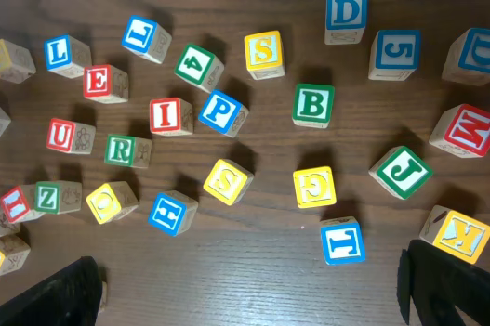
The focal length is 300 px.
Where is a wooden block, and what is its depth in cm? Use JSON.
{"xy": [7, 57], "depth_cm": 31.1}
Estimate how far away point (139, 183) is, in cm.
30.8
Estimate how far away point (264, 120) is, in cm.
27.9
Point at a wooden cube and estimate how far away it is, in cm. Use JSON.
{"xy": [468, 126], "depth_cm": 21.4}
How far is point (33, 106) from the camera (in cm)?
34.0
